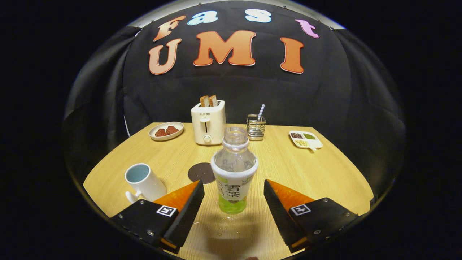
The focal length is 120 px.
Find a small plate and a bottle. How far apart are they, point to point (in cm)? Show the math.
Small plate: at (178, 125), depth ≈ 62.2 cm
Bottle: at (233, 161), depth ≈ 13.0 cm
Gap in the image plane ≈ 33.2 cm
Depth gap = 62.2 - 13.0 = 49.2 cm
Distance = √(gap in the image plane² + depth gap²) = √(33.2² + 49.2²) = 59.4 cm
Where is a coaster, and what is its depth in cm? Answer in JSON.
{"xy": [199, 172], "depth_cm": 32.9}
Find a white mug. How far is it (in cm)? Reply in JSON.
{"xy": [148, 186], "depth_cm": 19.0}
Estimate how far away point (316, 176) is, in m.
0.295
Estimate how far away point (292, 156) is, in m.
0.398
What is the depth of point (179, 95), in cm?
66.5
